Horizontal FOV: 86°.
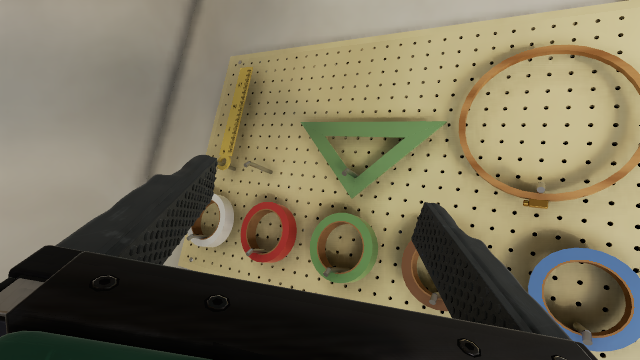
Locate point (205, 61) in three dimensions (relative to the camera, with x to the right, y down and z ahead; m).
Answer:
(-0.301, -0.311, 0.907)

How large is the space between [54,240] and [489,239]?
33.33 inches

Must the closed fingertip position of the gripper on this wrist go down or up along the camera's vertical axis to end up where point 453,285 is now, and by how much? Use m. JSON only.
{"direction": "down", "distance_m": 0.031}

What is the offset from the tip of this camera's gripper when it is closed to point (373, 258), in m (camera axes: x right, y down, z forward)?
(0.079, 0.104, 0.322)

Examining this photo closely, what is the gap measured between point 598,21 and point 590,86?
0.324 feet

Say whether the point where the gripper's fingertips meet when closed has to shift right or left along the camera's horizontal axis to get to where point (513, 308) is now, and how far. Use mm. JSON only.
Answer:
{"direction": "right", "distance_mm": 61}

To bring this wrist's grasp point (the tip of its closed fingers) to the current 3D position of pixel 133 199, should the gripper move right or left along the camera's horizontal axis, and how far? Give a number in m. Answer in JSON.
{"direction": "left", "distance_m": 0.062}

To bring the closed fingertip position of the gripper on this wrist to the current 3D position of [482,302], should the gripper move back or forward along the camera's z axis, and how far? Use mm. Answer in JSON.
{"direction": "back", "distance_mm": 68}

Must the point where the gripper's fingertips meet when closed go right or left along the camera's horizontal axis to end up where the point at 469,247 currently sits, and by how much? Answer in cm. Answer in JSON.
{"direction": "right", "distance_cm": 6.2}

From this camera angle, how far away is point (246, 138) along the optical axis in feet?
2.433

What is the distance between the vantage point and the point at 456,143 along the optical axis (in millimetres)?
523

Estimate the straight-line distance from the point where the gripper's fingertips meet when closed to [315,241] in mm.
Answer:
373

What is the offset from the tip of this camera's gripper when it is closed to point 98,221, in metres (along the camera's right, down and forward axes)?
(-0.063, 0.001, -0.086)

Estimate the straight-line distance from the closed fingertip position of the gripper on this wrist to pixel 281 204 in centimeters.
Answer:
47.7

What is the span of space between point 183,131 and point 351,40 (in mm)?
486

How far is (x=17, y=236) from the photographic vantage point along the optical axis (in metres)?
0.686

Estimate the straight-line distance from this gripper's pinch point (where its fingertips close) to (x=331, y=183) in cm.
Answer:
42.8

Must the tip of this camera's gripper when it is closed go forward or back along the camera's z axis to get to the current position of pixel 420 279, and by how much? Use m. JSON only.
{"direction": "forward", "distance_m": 0.317}

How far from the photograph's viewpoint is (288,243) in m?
0.580

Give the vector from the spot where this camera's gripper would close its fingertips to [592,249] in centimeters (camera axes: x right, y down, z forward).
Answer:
(30.0, 6.5, 19.3)
